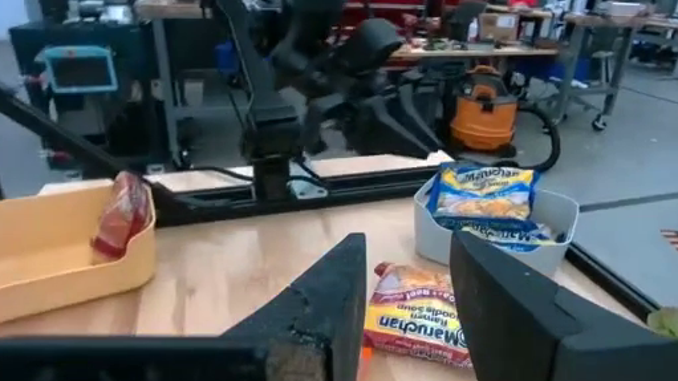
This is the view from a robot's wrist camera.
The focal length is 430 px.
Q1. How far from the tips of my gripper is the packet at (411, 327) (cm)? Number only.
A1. 33.9

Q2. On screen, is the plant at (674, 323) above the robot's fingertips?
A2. no

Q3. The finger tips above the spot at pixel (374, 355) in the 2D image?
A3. yes

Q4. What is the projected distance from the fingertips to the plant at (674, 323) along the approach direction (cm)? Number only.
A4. 21.0

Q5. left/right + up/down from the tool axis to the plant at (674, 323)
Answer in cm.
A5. right by 26.2, down by 19.8

